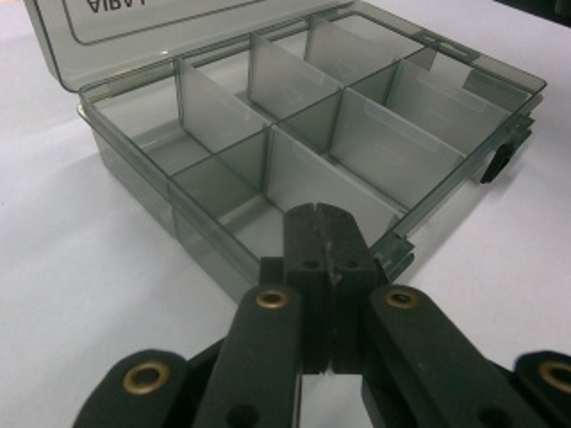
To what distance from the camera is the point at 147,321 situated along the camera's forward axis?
5.45 inches

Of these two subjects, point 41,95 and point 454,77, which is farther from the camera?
point 454,77

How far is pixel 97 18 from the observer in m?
0.15

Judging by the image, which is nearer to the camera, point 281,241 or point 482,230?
point 281,241

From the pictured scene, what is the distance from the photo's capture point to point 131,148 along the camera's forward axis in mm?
139

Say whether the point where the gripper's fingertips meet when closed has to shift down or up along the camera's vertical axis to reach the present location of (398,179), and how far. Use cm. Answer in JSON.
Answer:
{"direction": "up", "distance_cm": 2.4}

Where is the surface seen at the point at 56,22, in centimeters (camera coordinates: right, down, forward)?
(-8.3, -6.9, 13.7)

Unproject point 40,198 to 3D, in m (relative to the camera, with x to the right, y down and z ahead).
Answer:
(-0.109, -0.007, 0.169)

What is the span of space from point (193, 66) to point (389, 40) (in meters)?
0.14

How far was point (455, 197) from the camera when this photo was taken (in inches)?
8.01

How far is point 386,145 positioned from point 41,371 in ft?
0.53

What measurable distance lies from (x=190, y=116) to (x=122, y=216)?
0.06 meters

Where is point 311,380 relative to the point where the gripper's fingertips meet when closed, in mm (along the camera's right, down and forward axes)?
(2, 49, 18)

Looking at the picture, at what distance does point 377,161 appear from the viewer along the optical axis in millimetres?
188

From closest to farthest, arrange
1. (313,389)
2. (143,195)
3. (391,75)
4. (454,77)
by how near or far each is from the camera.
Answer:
(313,389), (143,195), (391,75), (454,77)

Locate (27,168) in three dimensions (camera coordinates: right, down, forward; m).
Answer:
(-0.122, -0.022, 0.179)

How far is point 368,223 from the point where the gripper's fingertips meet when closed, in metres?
0.03

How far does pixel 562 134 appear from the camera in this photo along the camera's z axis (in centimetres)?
25.7

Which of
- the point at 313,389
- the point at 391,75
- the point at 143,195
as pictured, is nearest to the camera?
the point at 313,389

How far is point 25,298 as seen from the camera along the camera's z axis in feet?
0.45

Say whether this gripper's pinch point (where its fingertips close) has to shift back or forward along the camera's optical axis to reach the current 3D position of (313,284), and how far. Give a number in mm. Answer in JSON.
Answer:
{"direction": "back", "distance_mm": 37}

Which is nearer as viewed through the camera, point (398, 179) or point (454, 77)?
point (398, 179)

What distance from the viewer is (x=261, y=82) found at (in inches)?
8.69

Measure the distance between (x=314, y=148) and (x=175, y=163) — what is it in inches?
2.76

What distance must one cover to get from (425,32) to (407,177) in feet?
0.39

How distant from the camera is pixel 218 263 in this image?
13.9 centimetres

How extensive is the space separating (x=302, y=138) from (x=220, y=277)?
0.248 ft
